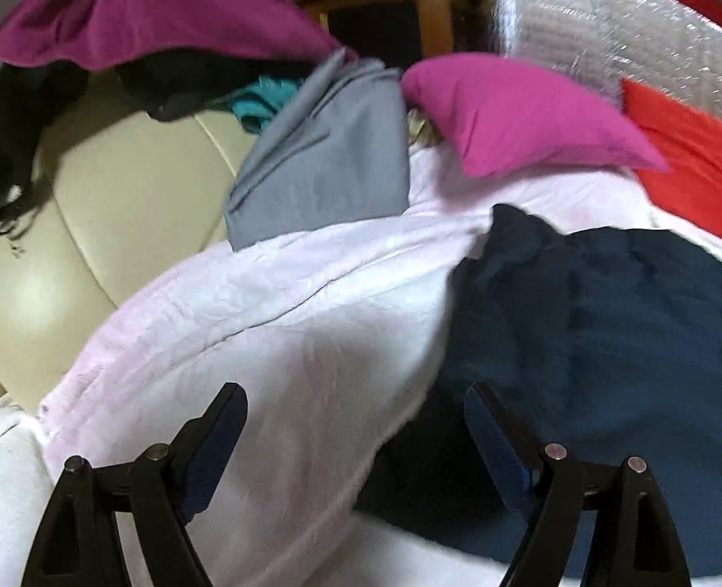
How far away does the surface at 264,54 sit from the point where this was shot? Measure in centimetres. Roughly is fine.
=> In this image, the depth of the surface at 264,54 is roughly 36 cm.
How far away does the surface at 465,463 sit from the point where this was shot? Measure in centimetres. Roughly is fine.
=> In this image, the depth of the surface at 465,463 is roughly 12 cm.
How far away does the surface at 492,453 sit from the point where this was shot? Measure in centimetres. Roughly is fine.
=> In this image, the depth of the surface at 492,453 is roughly 8 cm.
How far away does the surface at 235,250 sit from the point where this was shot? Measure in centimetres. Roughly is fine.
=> In this image, the depth of the surface at 235,250 is roughly 39 cm.
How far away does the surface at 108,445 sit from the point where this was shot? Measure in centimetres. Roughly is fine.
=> In this image, the depth of the surface at 108,445 is roughly 19 cm.
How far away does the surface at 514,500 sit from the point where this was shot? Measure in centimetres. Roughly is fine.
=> In this image, the depth of the surface at 514,500 is roughly 6 cm.
